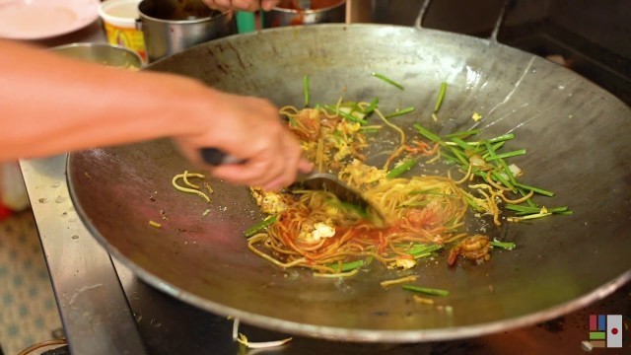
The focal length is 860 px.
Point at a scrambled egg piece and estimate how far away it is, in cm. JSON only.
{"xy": [361, 174], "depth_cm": 103.5}
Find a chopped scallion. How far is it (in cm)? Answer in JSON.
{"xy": [426, 290], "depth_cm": 83.1}
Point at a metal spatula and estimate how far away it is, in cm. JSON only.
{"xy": [312, 185], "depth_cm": 94.0}
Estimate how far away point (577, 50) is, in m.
1.146
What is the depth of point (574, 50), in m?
1.149
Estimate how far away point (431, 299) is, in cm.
82.6
